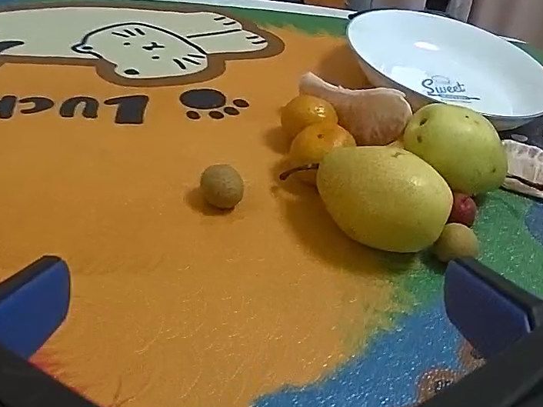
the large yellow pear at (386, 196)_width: 8.0 cm
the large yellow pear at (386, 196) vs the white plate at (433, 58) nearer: the large yellow pear
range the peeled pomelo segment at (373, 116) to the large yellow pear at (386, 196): 10.1 cm
